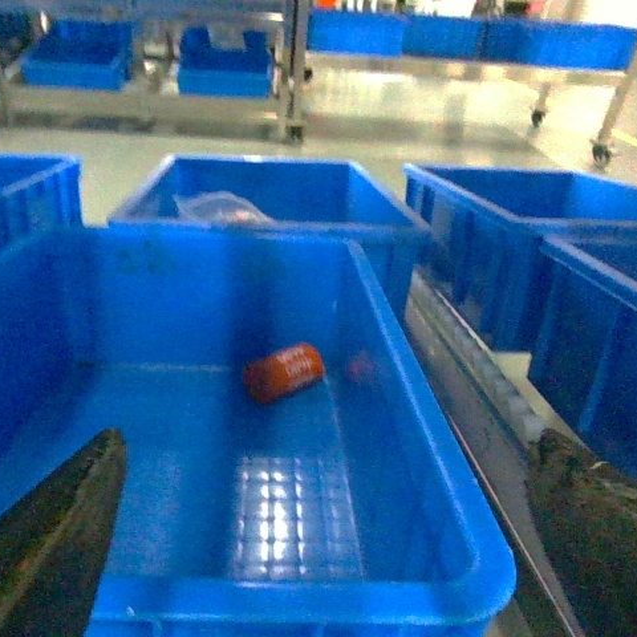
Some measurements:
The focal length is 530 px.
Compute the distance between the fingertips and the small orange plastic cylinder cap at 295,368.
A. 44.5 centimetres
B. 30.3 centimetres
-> A
